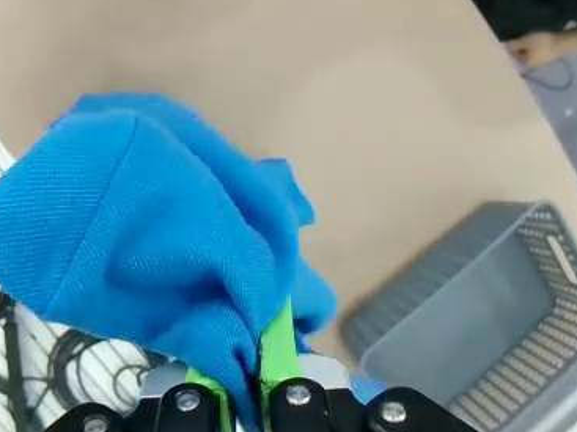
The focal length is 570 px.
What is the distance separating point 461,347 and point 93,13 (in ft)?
2.140

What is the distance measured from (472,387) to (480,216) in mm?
248

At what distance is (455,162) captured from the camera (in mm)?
732

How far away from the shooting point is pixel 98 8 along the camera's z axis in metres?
0.628

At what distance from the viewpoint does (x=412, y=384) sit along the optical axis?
0.753m

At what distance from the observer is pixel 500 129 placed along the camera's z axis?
74.0cm

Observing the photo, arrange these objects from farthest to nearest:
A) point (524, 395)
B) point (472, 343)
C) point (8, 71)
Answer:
point (472, 343)
point (524, 395)
point (8, 71)

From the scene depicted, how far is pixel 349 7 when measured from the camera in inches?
26.94

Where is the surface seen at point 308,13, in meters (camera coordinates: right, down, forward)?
(0.027, -0.250, 0.676)

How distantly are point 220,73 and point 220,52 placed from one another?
0.025 m

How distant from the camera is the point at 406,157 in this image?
71.8 cm

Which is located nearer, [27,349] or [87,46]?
[87,46]

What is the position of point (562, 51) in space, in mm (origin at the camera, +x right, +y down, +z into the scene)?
(446, -265, 828)

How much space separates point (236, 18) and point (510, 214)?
1.330ft

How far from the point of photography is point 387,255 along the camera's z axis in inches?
28.63

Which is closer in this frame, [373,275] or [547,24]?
[373,275]

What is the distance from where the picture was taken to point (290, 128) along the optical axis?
2.253ft

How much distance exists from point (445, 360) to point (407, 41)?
433 mm

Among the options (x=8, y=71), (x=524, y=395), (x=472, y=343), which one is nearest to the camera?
(x=8, y=71)

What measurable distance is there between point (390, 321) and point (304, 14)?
1.249 ft

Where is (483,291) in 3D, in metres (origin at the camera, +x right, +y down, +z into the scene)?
(0.271, 0.105, 0.759)

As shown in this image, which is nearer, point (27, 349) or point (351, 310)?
point (351, 310)

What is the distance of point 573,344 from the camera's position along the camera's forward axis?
0.690m
